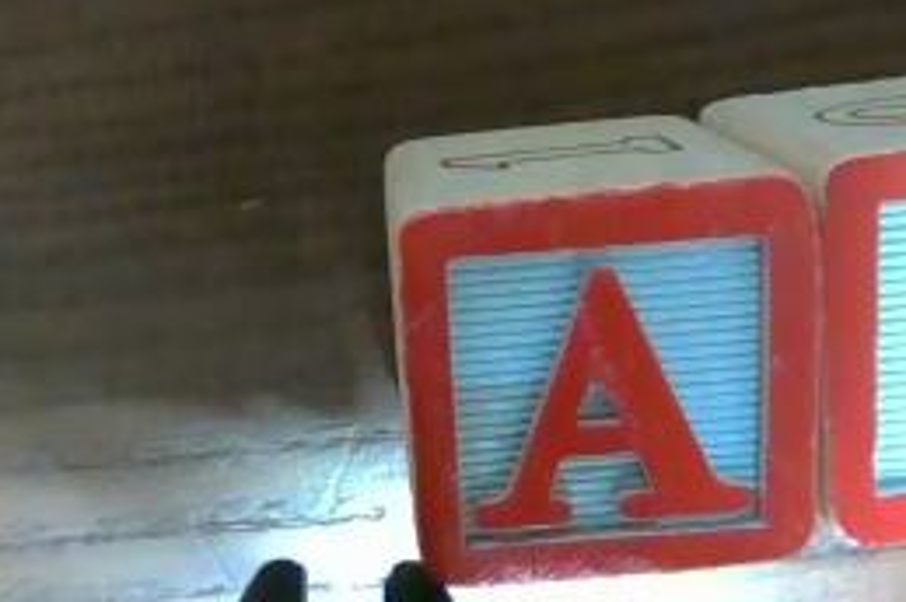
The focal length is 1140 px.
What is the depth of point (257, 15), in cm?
10.6
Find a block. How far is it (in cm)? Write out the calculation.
Location: (599, 243)
Endpoints: (399, 363), (818, 331)
Apparent span = √((818 - 399)² + (363 - 331)²) = 420 px
Real span ≈ 3.0 cm
Depth = focal length × real span / apparent span = 1140 × 3.0 / 420 = 8.1 cm
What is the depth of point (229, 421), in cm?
11.6
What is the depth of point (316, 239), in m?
0.111
